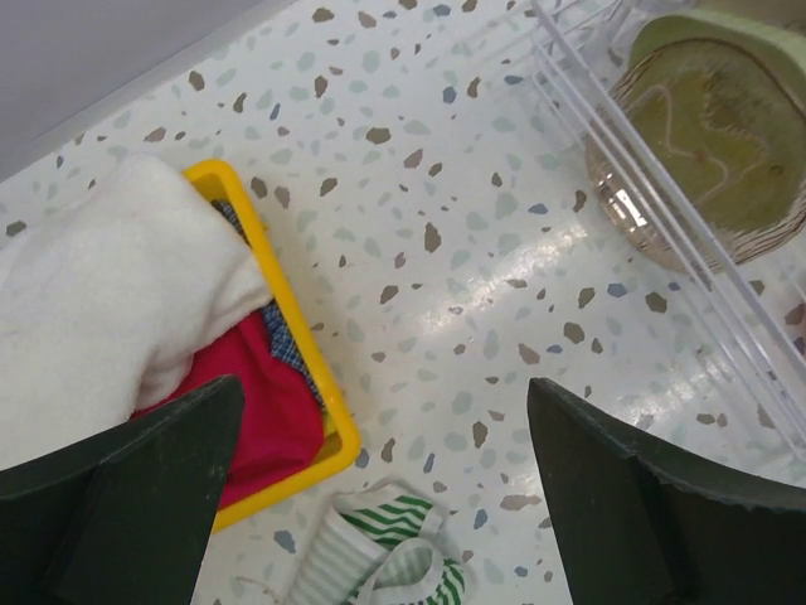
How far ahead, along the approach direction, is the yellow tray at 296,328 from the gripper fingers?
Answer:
13.8 cm
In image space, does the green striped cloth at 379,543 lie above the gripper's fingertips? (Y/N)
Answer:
N
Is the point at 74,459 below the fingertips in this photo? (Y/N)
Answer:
Y
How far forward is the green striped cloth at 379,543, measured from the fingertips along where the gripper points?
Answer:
3.3 cm
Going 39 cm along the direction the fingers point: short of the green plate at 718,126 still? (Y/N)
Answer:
N
